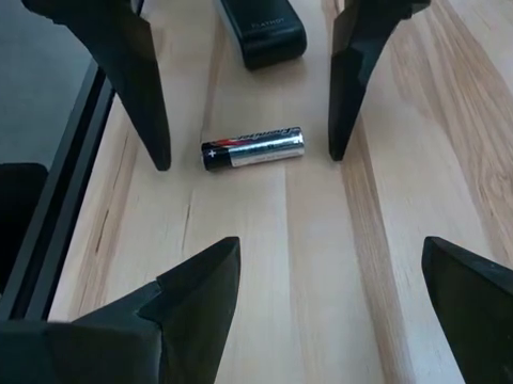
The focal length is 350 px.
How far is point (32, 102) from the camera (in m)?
1.346
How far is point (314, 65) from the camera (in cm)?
21.7
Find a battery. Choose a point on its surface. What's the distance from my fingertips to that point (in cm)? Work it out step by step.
Where the fingertips would meet: at (331, 253), depth ~ 10.9 cm
Battery: at (270, 145), depth ~ 17.1 cm
Ahead = object depth - fingertip depth = 17.1 - 10.9 = 6.2 cm
Right of the fingertips ~ -2.4 cm
Down from the fingertips ~ -4.2 cm
Distance = sqrt(ahead**2 + right**2 + down**2) = sqrt(6.2**2 + (-2.4)**2 + (-4.2)**2) = 7.9 cm
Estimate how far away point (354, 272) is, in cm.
14.7
